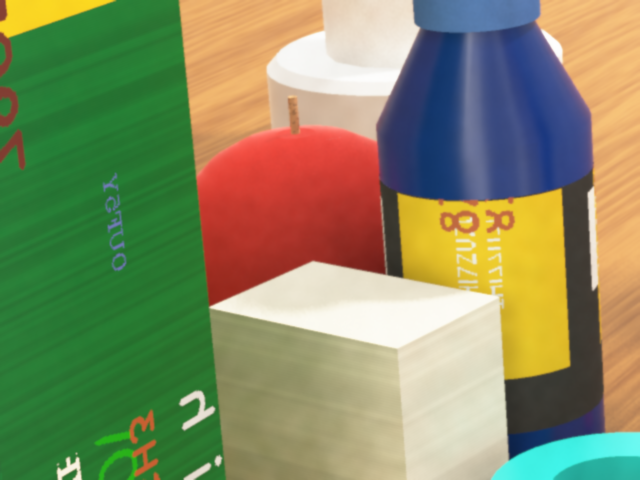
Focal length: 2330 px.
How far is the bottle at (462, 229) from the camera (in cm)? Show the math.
Real size ≈ 5.1 cm
Endpoints: (383, 234), (596, 223)
Apparent size = √((596 − 383)² + (234 − 223)²) = 213 px
Depth = focal length × real size ÷ apparent size = 2330 × 5.1 ÷ 213 = 55.8 cm
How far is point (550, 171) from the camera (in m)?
0.540
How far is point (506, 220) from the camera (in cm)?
53.9
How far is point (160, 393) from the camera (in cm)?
41.6
